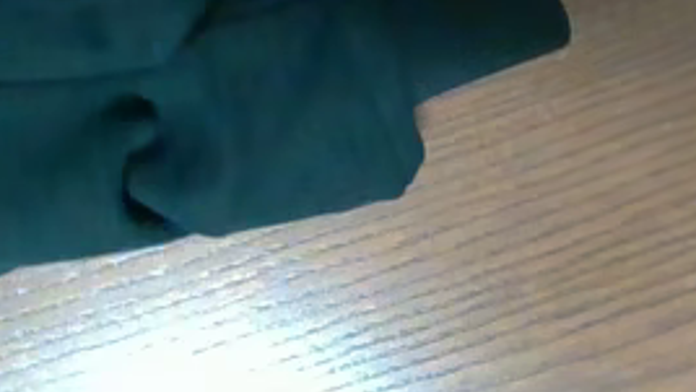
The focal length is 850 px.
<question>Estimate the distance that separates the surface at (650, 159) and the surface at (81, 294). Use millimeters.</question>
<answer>181 mm</answer>
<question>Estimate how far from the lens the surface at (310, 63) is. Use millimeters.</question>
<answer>242 mm</answer>
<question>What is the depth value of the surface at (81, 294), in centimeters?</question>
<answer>25.7 cm</answer>
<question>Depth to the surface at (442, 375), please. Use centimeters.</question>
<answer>26.5 cm</answer>
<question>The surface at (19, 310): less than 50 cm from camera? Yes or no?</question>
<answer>yes</answer>
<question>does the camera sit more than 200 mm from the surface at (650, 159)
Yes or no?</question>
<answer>yes</answer>
